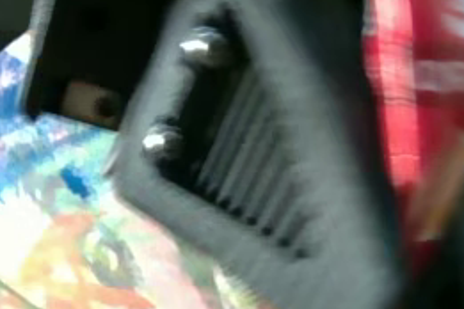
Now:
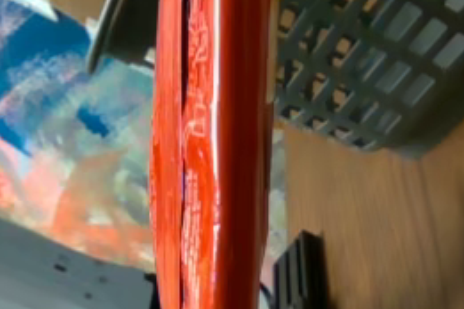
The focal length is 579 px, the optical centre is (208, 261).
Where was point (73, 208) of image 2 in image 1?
[39, 261]
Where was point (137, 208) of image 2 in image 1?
[104, 272]
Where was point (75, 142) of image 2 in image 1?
[53, 199]
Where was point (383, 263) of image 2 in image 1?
out of view
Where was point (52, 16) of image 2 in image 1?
hidden
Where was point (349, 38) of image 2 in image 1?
hidden
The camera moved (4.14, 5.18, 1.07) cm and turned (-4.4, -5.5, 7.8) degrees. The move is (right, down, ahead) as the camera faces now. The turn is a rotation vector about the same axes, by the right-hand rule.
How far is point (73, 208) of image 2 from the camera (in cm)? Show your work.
In image 1: (39, 261)
Lens distortion: small
Without the rotation = (39, 261) rotated by (4.4, 5.5, -7.8) degrees = (96, 236)
Parallax in y = 236 - 208 = 28 px
Pixels from centre = 236 - 261 = -25 px
Depth = (focal length × move down - pixels from centre × move ahead) / parallax = (579 × 5.18 - (-25) × 1.07) / 28 = (2999.22 - (-26.75)) / 28 = 3025.97 / 28 = 108.1 cm
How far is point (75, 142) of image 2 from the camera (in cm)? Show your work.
In image 1: (53, 199)
Lens distortion: small
Without the rotation = (53, 199) rotated by (4.4, 5.5, -7.8) degrees = (100, 173)
Parallax in y = 173 - 142 = 31 px
Pixels from centre = 173 - 261 = -88 px
Depth = (focal length × move down - pixels from centre × move ahead) / parallax = (579 × 5.18 - (-88) × 1.07) / 31 = (2999.22 - (-94.16)) / 31 = 3093.38 / 31 = 99.8 cm
